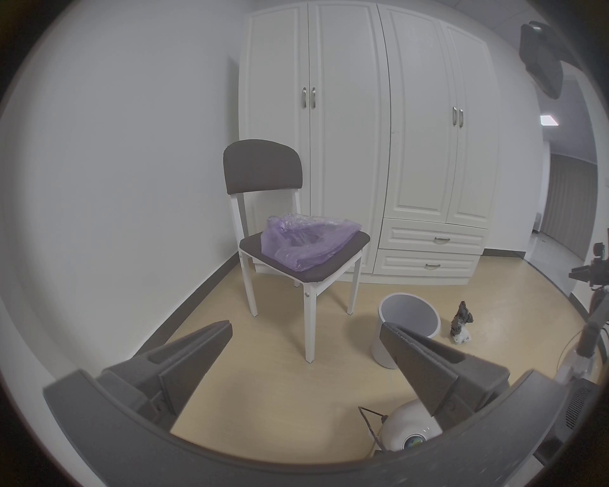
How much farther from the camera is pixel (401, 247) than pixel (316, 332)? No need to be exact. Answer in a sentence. From the camera, pixel (401, 247) is more distant than pixel (316, 332) by 176 mm.
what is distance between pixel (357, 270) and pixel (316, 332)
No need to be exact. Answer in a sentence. The 3D distance between pixel (357, 270) and pixel (316, 332) comes to 343 mm.
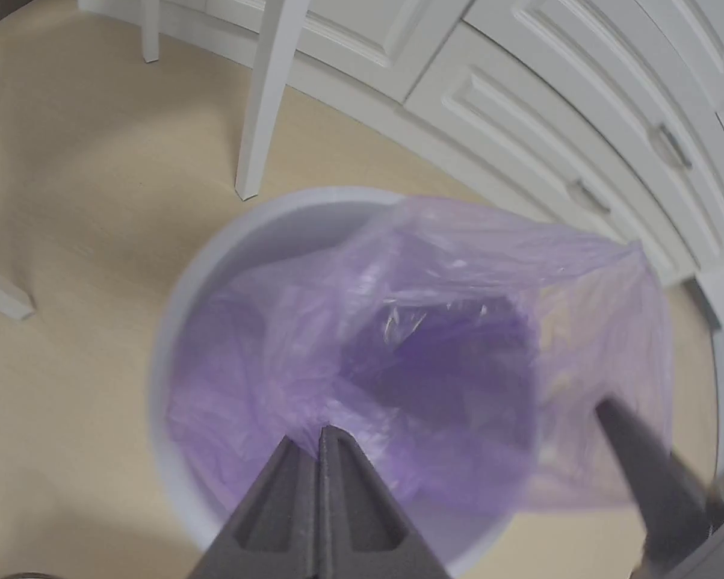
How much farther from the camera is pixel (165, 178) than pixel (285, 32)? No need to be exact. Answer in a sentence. From the camera, pixel (165, 178) is more distant than pixel (285, 32) by 162 mm.
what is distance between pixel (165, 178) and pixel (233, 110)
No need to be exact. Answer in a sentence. The 3D distance between pixel (165, 178) and pixel (233, 110) comes to 183 mm.
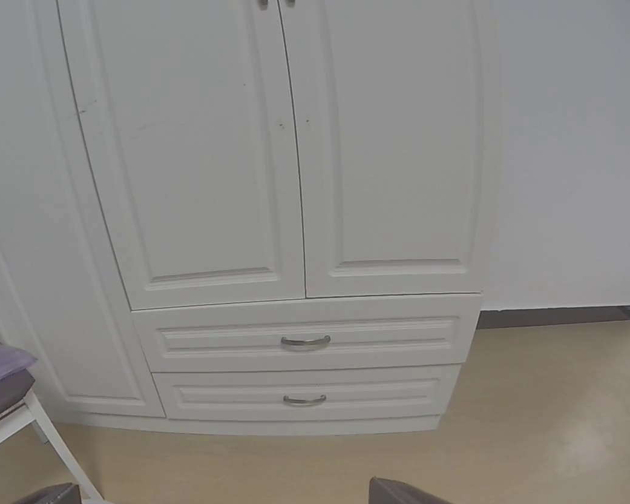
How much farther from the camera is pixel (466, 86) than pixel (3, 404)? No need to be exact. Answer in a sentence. From the camera, pixel (466, 86) is more distant than pixel (3, 404) by 248 mm.
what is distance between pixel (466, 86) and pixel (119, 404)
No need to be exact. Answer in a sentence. The 3D distance between pixel (466, 86) and pixel (119, 404) comes to 1124 mm.
